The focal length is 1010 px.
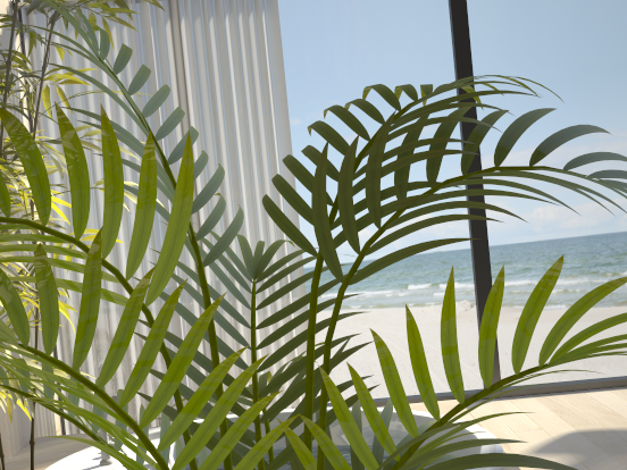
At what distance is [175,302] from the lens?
2.94 ft

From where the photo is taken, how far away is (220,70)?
467 cm

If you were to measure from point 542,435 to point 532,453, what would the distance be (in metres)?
0.28

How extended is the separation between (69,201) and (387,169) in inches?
145

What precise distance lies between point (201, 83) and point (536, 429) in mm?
2124

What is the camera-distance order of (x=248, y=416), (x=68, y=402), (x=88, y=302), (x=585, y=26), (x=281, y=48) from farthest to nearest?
(x=585, y=26)
(x=281, y=48)
(x=68, y=402)
(x=248, y=416)
(x=88, y=302)

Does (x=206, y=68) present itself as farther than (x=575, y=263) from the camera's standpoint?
No

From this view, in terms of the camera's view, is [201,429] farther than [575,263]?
No

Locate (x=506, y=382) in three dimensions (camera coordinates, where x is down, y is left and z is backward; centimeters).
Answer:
(15, -19, -102)

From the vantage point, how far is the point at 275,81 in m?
4.68

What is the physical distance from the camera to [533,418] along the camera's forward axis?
436 cm

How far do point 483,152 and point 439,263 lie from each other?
1.76m

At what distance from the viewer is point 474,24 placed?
14.9 m

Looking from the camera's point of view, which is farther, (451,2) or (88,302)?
(451,2)

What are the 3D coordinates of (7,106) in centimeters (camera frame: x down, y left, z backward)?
(-26, 61, -199)

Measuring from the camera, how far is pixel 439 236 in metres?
15.1

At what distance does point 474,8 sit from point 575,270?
13.5 feet

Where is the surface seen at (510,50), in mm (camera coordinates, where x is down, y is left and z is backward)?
(-2692, -2864, -14896)

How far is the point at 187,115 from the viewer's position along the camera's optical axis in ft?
15.2

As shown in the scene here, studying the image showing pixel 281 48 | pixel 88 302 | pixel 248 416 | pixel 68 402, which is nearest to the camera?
pixel 88 302

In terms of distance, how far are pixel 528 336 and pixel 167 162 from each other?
47 centimetres

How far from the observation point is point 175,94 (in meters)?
4.66

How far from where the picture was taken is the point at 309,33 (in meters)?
15.0
